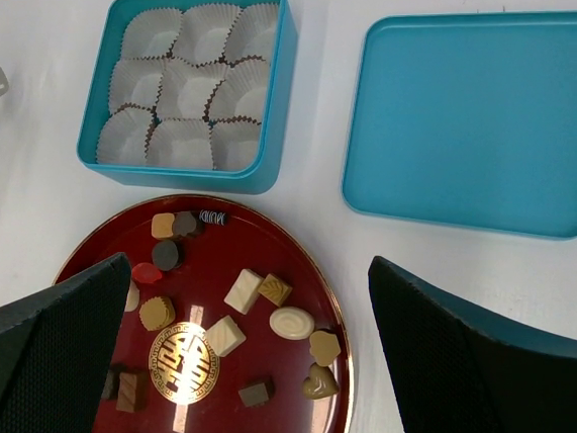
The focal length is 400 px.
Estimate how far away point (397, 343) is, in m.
0.12
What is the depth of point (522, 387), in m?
0.07
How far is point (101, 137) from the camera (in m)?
0.40
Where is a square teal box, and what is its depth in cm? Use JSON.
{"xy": [183, 176], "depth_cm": 34.1}
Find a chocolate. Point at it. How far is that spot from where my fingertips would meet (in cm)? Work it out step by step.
Where the fingertips would meet: pixel (247, 267), depth ≈ 14.9 cm
Chocolate: pixel (226, 336), depth ≈ 33.4 cm
Forward = object depth − fingertip depth = 33.4 − 14.9 = 18.5 cm
Right of the fingertips ≈ -2.1 cm
Down from the fingertips ≈ 8.1 cm
Total distance = √(forward² + right² + down²) = √(18.5² + (-2.1)² + 8.1²) = 20.3 cm
